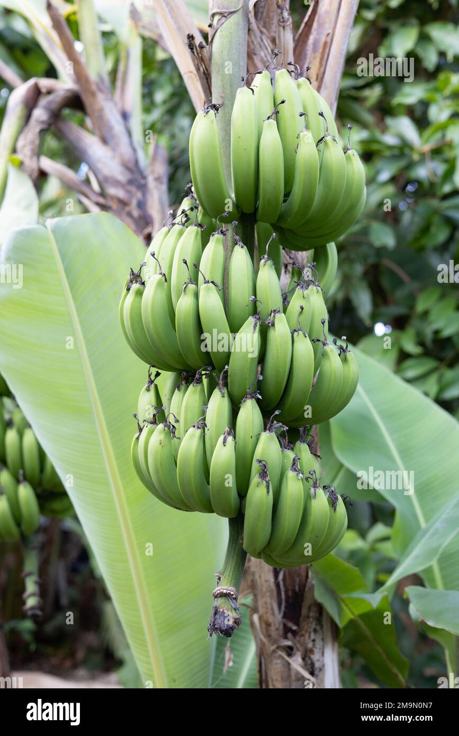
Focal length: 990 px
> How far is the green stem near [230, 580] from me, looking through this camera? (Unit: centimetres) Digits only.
121.8
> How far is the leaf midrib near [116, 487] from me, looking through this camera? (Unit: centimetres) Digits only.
159.4
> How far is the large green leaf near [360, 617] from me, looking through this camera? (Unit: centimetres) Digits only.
169.9
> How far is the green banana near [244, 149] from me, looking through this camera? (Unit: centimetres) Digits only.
126.8
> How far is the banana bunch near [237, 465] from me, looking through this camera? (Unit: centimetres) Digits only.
123.4
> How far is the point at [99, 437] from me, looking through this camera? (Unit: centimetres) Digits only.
158.7
